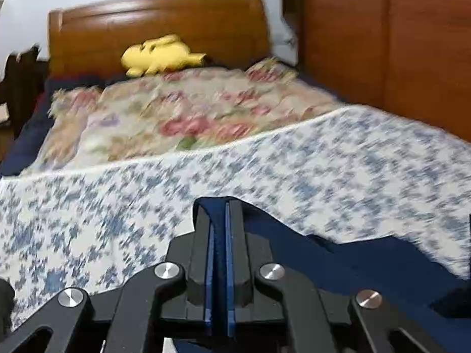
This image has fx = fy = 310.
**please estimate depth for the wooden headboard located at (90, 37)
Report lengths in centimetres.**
It's about 171.3 cm away.

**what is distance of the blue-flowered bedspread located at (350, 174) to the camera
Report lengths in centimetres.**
Somewhere near 73.1 cm.

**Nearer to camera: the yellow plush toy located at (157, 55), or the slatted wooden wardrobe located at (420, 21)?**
The slatted wooden wardrobe, by the look of it.

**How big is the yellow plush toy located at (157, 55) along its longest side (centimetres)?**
Approximately 39.5 cm.

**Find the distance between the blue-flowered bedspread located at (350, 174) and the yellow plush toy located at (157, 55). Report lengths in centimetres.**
It comes to 128.7 cm.

